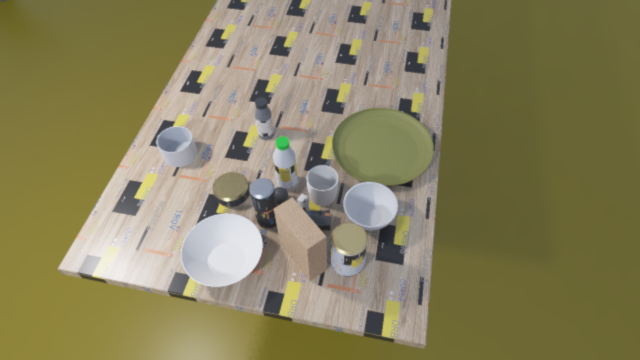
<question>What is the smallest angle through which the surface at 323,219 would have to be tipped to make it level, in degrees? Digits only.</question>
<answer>0</answer>
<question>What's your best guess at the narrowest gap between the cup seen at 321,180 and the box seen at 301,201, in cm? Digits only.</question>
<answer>1.7</answer>
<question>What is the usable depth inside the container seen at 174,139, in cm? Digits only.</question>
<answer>5.1</answer>
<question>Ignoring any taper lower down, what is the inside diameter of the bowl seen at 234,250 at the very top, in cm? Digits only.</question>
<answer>16.9</answer>
